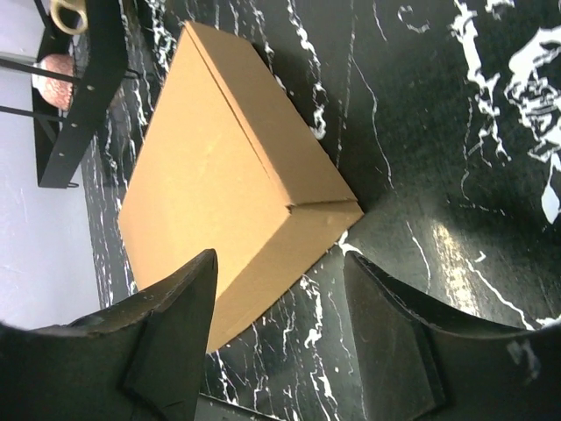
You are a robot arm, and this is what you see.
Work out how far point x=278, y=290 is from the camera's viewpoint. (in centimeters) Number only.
28.2
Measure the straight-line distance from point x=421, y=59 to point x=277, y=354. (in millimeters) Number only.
255
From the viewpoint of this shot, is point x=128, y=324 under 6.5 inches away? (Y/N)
Y
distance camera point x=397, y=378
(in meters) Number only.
0.082
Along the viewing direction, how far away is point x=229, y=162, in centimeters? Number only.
23.0
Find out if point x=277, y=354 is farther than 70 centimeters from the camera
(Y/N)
N
